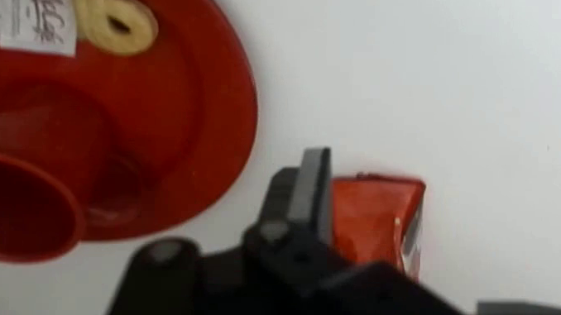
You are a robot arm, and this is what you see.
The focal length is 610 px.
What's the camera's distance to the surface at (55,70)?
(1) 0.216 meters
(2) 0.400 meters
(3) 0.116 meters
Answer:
(2) 0.400 meters
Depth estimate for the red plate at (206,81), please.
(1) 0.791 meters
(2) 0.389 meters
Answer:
(2) 0.389 meters
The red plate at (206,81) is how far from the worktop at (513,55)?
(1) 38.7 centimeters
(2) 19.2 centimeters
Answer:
(2) 19.2 centimeters
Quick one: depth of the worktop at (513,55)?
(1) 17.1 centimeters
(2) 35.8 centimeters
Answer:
(2) 35.8 centimeters
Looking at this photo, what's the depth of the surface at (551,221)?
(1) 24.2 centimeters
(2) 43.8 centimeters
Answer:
(2) 43.8 centimeters
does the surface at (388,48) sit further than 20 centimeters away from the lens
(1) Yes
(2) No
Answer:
(1) Yes
